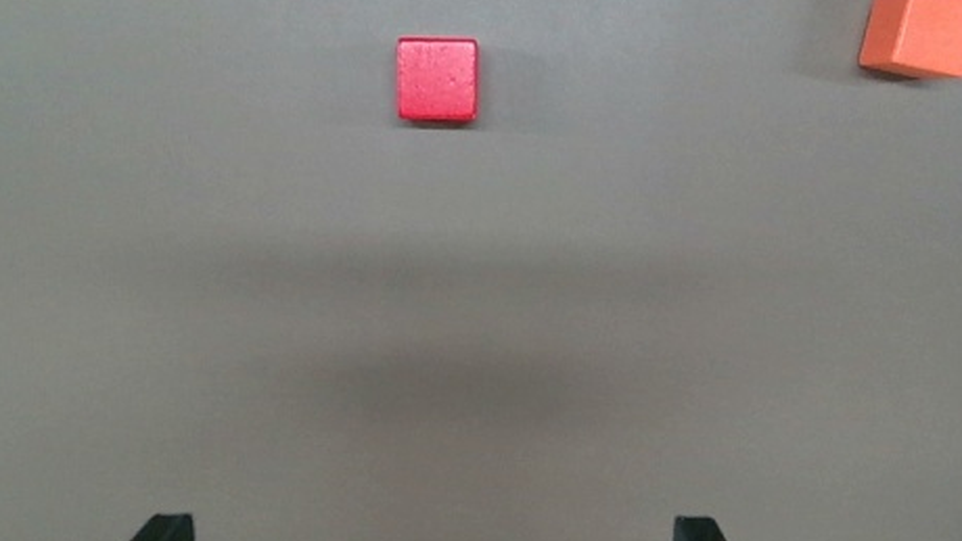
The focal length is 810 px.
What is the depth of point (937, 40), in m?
0.489
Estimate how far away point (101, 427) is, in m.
0.579
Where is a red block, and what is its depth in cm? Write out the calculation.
Pixel: (436, 67)
Opposite edges: (438, 38), (438, 120)
Apparent size = 120 - 38 = 82 px
Actual size: about 4.9 cm
Distance from the camera = focal length * actual size / apparent size = 810 * 4.9 / 82 = 48.4 cm
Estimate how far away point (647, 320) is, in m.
0.571
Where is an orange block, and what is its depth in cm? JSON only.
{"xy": [925, 26], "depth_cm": 48.7}
